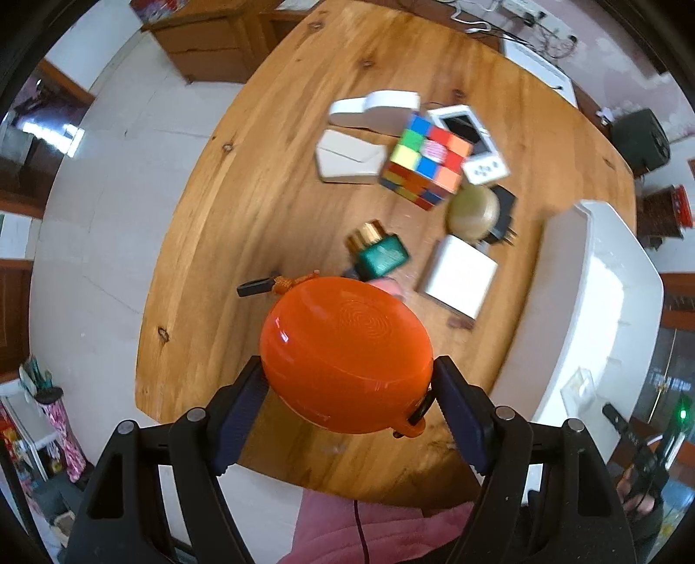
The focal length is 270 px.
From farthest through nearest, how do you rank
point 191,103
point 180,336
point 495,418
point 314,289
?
point 191,103
point 180,336
point 314,289
point 495,418

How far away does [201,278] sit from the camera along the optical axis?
228 millimetres

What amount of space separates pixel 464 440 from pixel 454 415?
0.01m

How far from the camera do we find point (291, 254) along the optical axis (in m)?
0.23

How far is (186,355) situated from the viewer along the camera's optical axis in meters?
0.23

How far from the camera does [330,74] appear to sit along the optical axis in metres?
0.23

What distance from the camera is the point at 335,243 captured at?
0.767 feet

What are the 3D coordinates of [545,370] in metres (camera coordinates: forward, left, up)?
(0.172, -0.166, -0.068)

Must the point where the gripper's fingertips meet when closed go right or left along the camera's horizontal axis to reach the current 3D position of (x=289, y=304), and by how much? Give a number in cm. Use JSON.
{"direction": "left", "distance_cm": 2.3}

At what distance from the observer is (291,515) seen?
916 millimetres

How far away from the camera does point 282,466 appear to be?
23.5 centimetres

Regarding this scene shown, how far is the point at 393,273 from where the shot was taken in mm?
236

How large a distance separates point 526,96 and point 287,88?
1.080ft

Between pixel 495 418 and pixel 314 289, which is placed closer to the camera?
pixel 495 418

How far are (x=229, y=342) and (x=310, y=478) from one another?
17.2 centimetres

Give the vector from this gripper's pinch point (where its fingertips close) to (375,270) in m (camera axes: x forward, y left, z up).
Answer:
(0.066, -0.020, 0.050)

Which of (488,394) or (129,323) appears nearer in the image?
(488,394)

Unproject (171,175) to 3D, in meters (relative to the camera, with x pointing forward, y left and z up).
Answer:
(0.844, 0.727, 0.469)

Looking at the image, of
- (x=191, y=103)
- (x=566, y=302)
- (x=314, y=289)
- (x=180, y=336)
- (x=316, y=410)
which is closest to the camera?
(x=316, y=410)

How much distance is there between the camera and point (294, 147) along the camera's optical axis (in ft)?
0.76

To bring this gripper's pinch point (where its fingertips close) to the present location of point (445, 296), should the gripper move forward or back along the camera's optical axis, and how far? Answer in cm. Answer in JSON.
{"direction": "forward", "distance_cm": 7.8}

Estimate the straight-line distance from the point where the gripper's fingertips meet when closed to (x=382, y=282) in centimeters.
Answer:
7.9

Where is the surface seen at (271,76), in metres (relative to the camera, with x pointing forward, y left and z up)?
(0.226, 0.090, 0.249)

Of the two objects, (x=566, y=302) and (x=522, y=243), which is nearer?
(x=566, y=302)

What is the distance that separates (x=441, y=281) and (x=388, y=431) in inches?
6.19

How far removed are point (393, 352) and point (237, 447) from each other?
0.215ft

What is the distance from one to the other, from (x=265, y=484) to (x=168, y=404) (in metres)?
1.00
